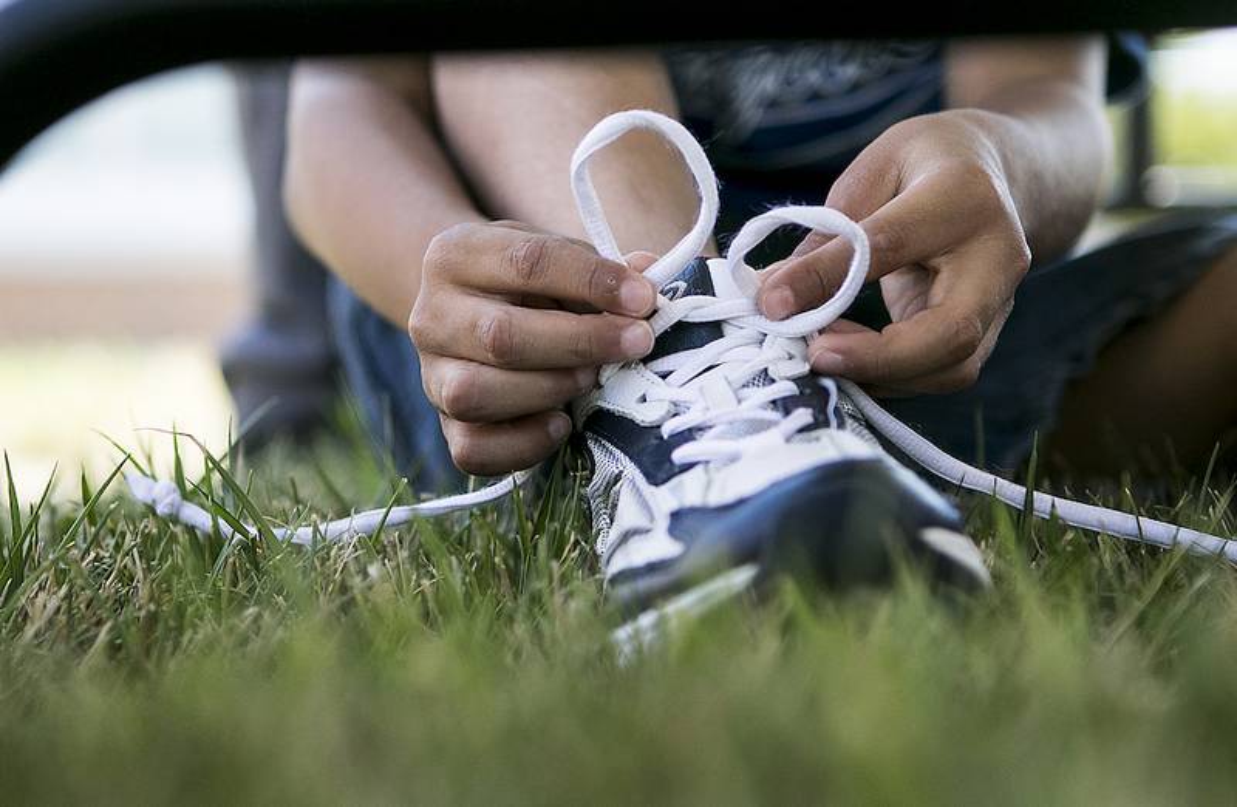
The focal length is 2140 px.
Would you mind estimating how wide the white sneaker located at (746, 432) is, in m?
roughly 0.094 m
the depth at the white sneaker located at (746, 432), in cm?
roughly 55.1 cm
